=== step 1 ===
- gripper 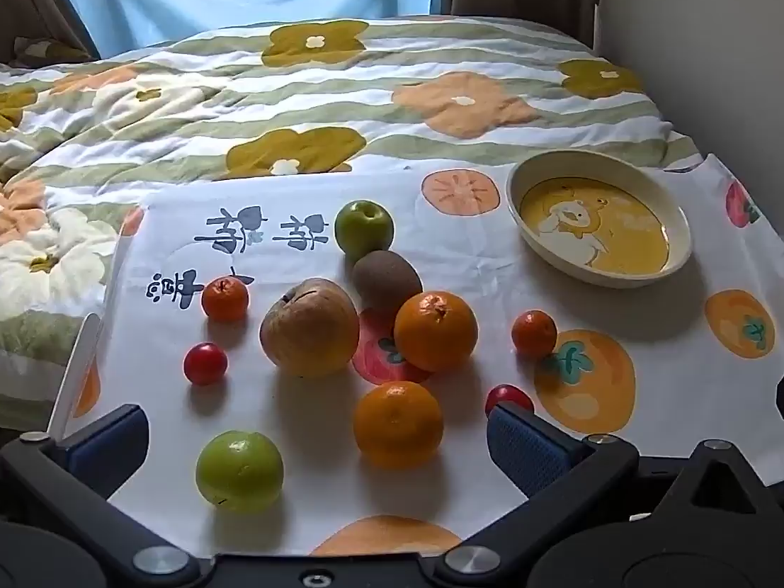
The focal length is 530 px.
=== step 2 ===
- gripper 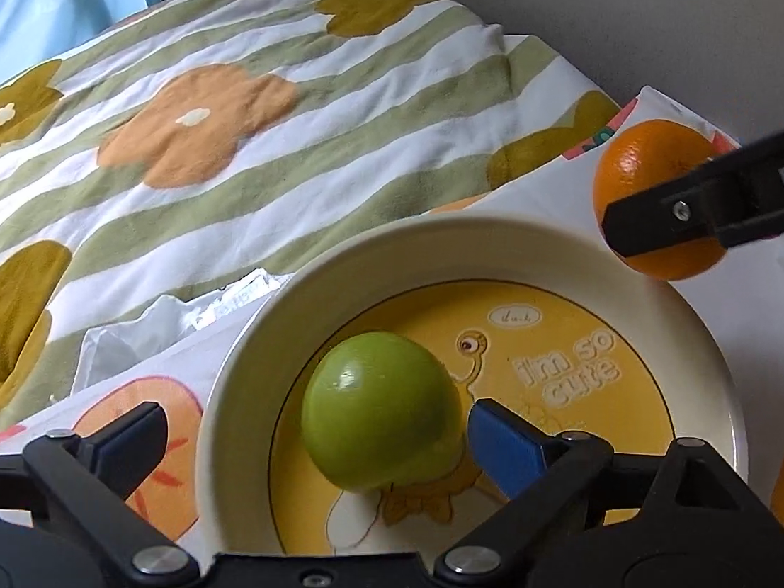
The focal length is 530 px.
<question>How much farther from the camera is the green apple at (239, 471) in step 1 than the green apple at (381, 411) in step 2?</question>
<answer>15.1 cm</answer>
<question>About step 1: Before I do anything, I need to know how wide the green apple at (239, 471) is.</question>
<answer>5.5 cm</answer>
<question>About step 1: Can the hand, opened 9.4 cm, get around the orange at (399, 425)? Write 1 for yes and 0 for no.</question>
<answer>1</answer>
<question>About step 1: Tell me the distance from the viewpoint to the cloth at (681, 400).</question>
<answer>34.2 cm</answer>
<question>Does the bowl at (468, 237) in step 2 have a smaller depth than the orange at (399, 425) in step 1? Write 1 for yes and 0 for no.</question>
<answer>1</answer>
